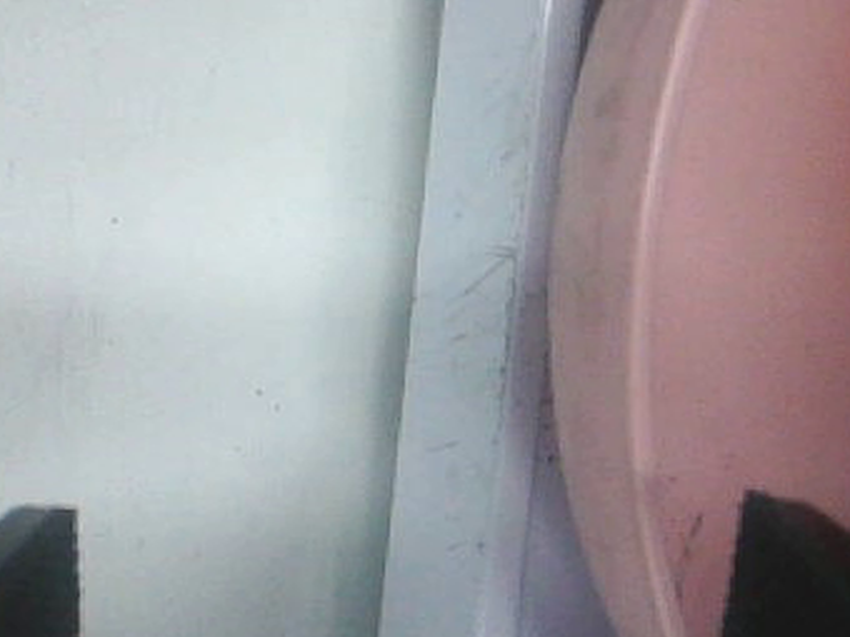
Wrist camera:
the pink plate at (756, 216) position wrt fingertips (centimetres) = right by 6, up by 1, forward by 9
